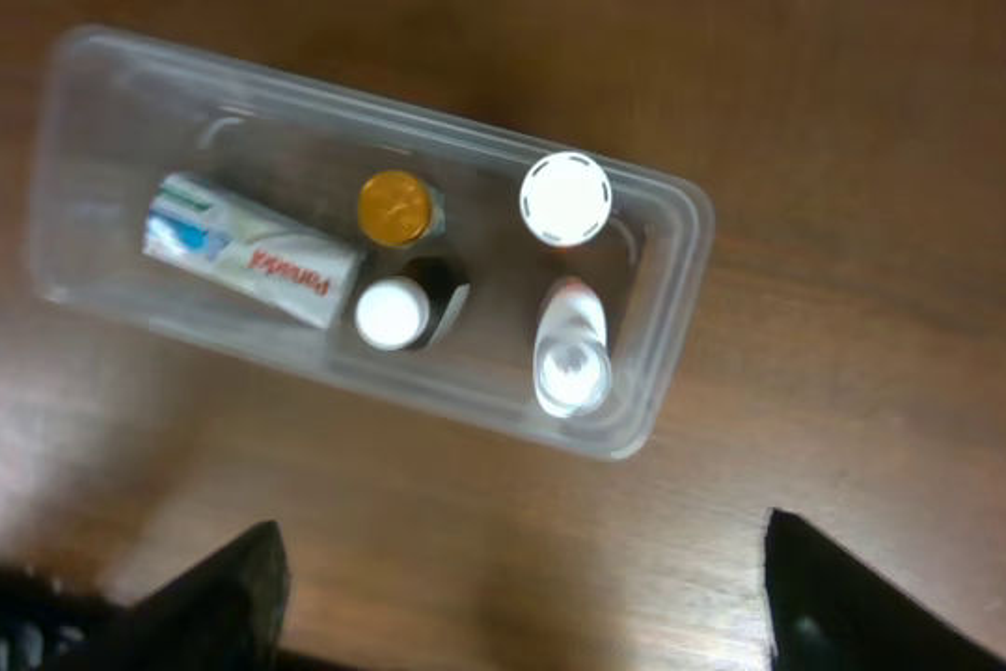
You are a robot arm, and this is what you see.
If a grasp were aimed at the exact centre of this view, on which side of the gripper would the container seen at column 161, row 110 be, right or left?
left
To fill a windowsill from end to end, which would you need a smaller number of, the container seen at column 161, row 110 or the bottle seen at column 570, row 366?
the container
